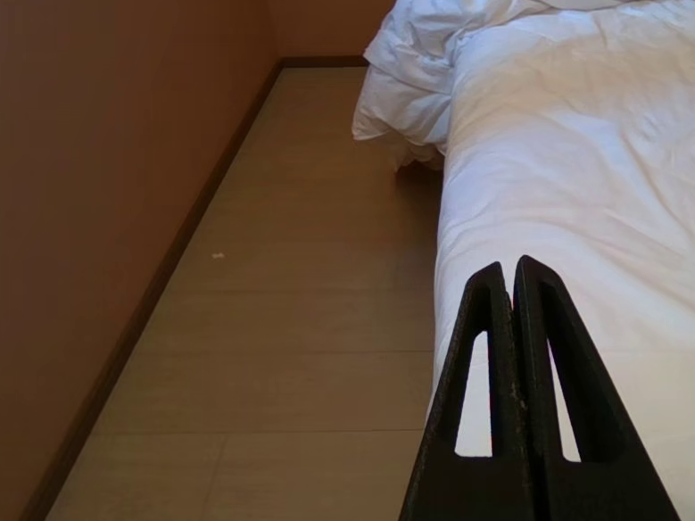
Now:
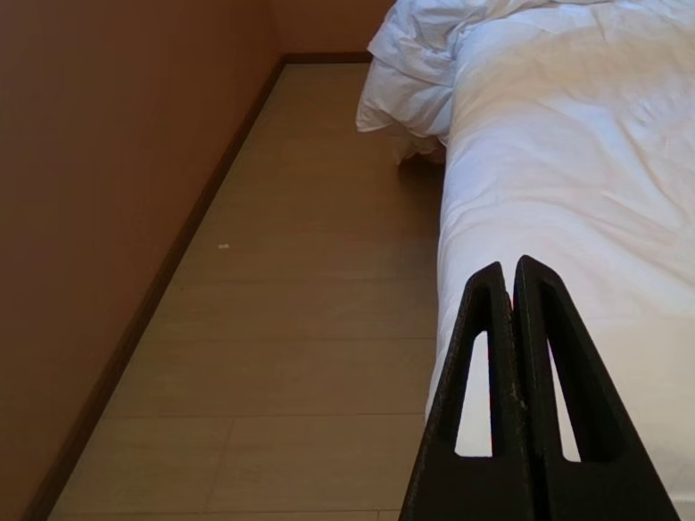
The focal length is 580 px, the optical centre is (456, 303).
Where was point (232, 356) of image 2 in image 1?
[226, 369]
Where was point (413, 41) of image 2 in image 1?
[410, 48]
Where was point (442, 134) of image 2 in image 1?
[440, 142]
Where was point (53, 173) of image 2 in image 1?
[41, 184]
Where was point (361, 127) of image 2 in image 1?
[358, 135]
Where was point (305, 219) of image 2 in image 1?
[301, 227]
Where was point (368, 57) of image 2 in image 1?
[365, 63]
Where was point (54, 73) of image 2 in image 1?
[42, 82]
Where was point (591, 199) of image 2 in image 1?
[595, 219]
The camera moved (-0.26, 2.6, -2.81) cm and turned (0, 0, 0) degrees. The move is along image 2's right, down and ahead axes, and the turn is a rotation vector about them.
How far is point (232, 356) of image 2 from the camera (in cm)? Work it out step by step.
In image 1: (226, 369)
Lens distortion: small
Without the rotation = (226, 369) rotated by (0, 0, 0) degrees = (226, 369)
Parallax in y = 369 - 356 = 13 px
Pixels from centre = 369 - 303 = 66 px
Depth = (focal length × move down - pixels from centre × move ahead) / parallax = (580 × 2.6 - 66 × (-2.81)) / 13 = (1508 - (-185.46)) / 13 = 1693.46 / 13 = 130.3 cm
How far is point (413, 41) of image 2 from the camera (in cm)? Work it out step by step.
In image 1: (410, 48)
Lens distortion: small
Without the rotation = (410, 48) rotated by (0, 0, 0) degrees = (410, 48)
Parallax in y = 48 - 41 = 7 px, too small to triangulate
Depth ≈ 116.9 cm
